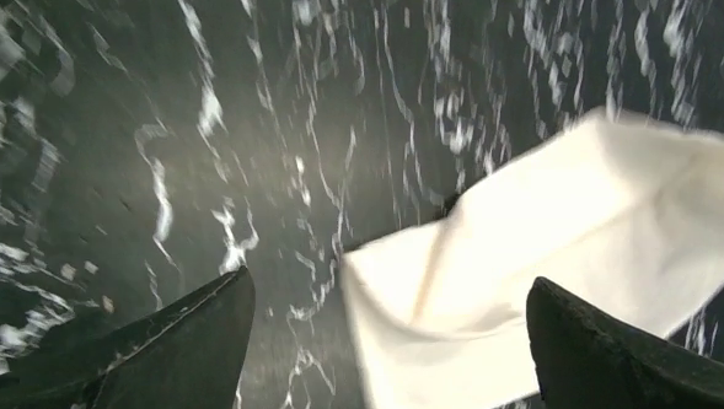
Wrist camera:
Question: Please tell me the depth of the point at x=566, y=141 as seen from the camera. No need to be exact. Answer in a sentence.
Answer: From the look of it, the point at x=566, y=141 is 0.47 metres from the camera.

Question: Does the point at x=520, y=240 fall at a range of less than 0.8 metres from the camera? (yes/no)
Answer: yes

Question: Do you think the point at x=304, y=159 or the point at x=589, y=132 is closer to the camera? Answer in a sentence.
Answer: From the camera's viewpoint, the closer of the point at x=304, y=159 and the point at x=589, y=132 is the point at x=304, y=159.

Question: How far is the point at x=172, y=113 located from the point at x=278, y=221? No need to be exact. Answer in a sentence.
Answer: Taking depth into account, the point at x=172, y=113 and the point at x=278, y=221 are 0.10 metres apart.

Question: Given the point at x=172, y=113 and the point at x=358, y=48, return the one farther from the camera. Answer in a sentence.
Answer: Given the point at x=172, y=113 and the point at x=358, y=48, the farther one from the lens is the point at x=358, y=48.

Question: So how far away from us is the point at x=278, y=221 in this picture? No need to be exact. Answer in a sentence.
Answer: The point at x=278, y=221 has a depth from the camera of 0.37 metres.

Question: Calculate the distance from the point at x=589, y=132 to the point at x=520, y=240. No need to be exact. Answer in a sentence.
Answer: The Euclidean distance from the point at x=589, y=132 to the point at x=520, y=240 measures 0.13 metres.

